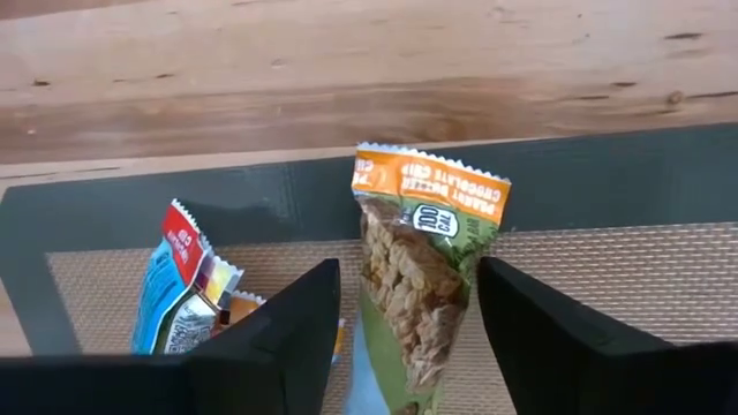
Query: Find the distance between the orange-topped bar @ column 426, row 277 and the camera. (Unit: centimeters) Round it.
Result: 9
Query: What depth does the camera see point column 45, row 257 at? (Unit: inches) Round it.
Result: 6
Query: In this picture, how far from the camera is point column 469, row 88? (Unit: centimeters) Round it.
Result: 10
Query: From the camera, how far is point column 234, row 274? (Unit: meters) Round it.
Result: 0.10
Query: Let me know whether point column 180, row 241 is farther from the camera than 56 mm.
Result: yes
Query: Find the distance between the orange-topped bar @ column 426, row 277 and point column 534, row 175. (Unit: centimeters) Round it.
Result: 4
